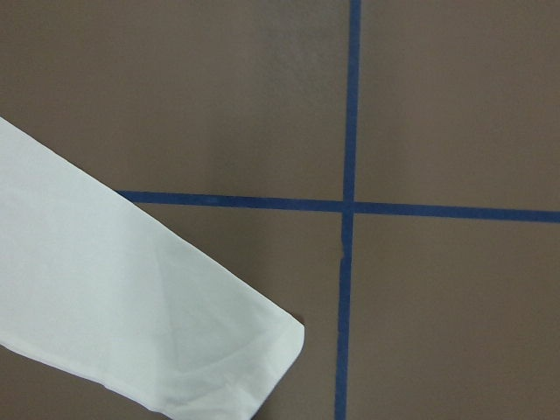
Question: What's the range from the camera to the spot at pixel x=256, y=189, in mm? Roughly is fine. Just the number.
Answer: 359

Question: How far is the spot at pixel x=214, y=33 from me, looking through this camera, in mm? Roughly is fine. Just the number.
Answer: 369

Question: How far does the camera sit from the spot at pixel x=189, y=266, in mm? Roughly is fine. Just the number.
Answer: 357

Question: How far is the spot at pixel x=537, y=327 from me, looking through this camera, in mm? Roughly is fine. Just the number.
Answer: 347

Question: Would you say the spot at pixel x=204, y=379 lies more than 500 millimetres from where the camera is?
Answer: no

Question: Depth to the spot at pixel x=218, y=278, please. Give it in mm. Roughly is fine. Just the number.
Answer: 356

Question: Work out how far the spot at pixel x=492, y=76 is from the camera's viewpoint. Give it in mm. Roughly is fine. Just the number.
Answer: 359

